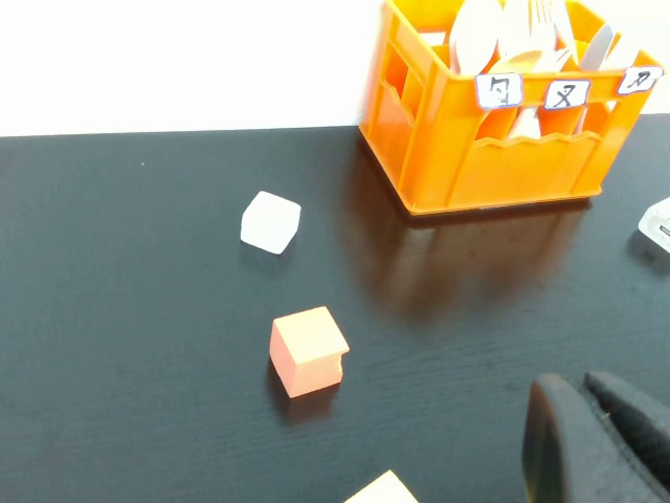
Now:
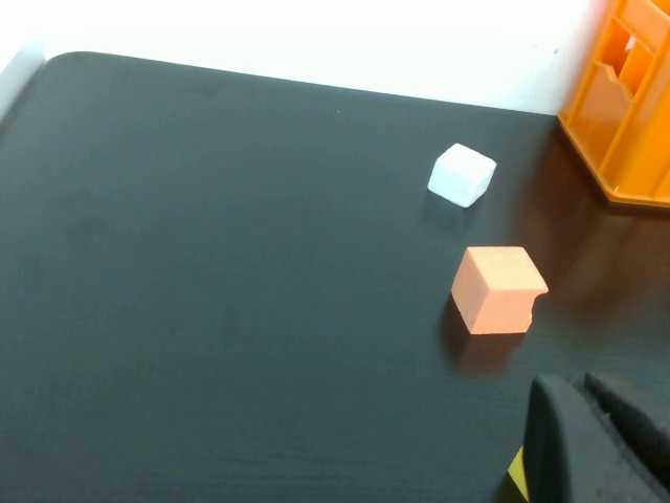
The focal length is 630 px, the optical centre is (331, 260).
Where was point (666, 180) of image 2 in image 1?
[456, 189]
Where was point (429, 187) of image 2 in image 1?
[242, 238]
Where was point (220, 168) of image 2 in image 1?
[21, 262]
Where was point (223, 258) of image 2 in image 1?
[36, 374]
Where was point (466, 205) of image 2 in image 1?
[279, 252]
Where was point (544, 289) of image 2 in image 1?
[346, 349]
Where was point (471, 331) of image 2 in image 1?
[290, 395]
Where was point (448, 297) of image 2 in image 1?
[268, 359]
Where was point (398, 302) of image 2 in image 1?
[220, 380]
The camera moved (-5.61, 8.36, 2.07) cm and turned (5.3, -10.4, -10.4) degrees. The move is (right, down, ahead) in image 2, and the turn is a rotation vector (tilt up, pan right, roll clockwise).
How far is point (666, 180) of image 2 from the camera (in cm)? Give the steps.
Same point in image 1: (456, 189)
Lens distortion: small
Corrected for the turn = (456, 189) rotated by (-5.3, 10.4, 10.4) degrees = (585, 281)
Parallax in y = 281 − 180 = 101 px
Pixels from centre = 281 − 260 = 21 px
Depth = (focal length × move down − pixels from centre × move ahead) / parallax = (630 × 8.36 − 21 × 2.07) / 101 = (5266.8 − 43.47) / 101 = 5223.33 / 101 = 51.7 cm
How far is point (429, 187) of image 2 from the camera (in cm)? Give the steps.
Same point in image 1: (242, 238)
Lens distortion: small
Corrected for the turn = (242, 238) rotated by (-5.3, 10.4, 10.4) degrees = (357, 291)
Parallax in y = 291 − 187 = 104 px
Pixels from centre = 291 − 260 = 31 px
Depth = (focal length × move down − pixels from centre × move ahead) / parallax = (630 × 8.36 − 31 × 2.07) / 104 = (5266.8 − 64.17) / 104 = 5202.63 / 104 = 50.0 cm
